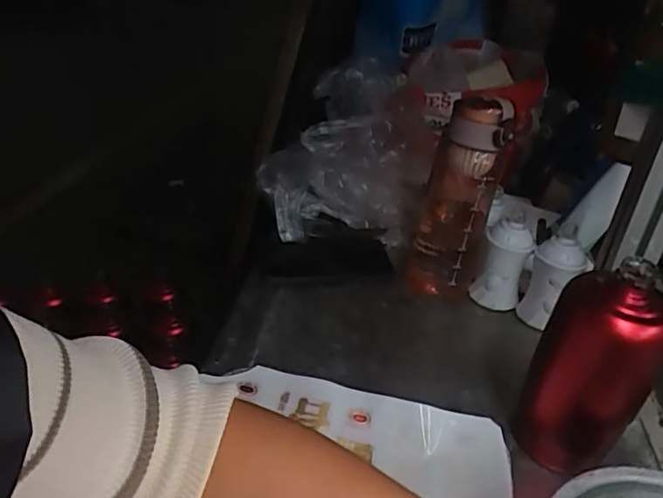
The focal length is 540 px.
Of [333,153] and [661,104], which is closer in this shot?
[661,104]

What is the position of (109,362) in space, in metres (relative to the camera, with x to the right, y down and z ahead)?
(-0.110, 0.056, 0.268)

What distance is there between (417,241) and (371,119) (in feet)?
0.561

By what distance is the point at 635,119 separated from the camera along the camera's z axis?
1.687ft

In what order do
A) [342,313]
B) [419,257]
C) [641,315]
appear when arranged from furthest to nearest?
1. [419,257]
2. [342,313]
3. [641,315]

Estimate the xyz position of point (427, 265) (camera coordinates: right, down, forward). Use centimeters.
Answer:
(12.3, 2.1, 69.2)

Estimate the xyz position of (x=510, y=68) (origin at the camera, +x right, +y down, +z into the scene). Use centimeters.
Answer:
(32.5, -32.8, 98.6)

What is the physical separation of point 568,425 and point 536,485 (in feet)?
0.184

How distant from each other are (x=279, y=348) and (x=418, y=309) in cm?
17.6

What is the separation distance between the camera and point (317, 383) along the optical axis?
483 mm

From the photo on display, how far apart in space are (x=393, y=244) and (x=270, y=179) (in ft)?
0.619

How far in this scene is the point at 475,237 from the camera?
2.112 feet

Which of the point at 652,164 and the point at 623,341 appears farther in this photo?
the point at 652,164

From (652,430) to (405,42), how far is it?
700 mm

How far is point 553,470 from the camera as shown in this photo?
45.5 cm

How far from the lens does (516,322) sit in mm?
639

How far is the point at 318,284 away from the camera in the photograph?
0.653m

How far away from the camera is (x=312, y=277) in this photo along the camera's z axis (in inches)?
25.81

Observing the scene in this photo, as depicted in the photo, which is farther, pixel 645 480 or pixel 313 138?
pixel 313 138

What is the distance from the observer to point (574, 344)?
0.409 m

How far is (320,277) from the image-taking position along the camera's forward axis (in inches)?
26.01

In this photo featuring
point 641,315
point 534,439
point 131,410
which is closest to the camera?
point 131,410

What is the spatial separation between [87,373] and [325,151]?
0.527m
